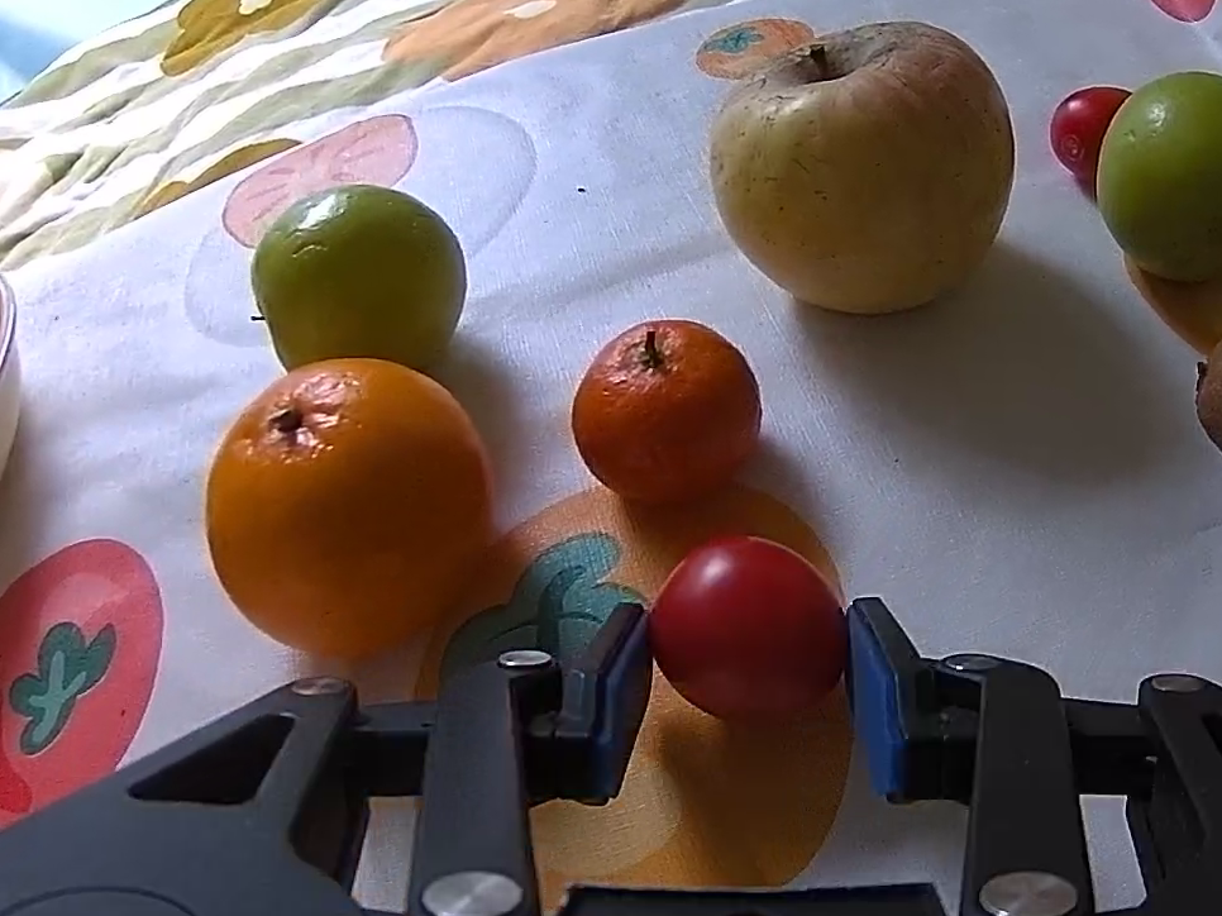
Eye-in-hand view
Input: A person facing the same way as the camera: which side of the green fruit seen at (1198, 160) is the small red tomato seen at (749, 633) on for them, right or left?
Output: left
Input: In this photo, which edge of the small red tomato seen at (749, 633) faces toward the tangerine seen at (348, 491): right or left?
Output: left
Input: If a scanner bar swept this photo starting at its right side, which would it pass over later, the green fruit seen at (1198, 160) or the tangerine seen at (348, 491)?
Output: the tangerine
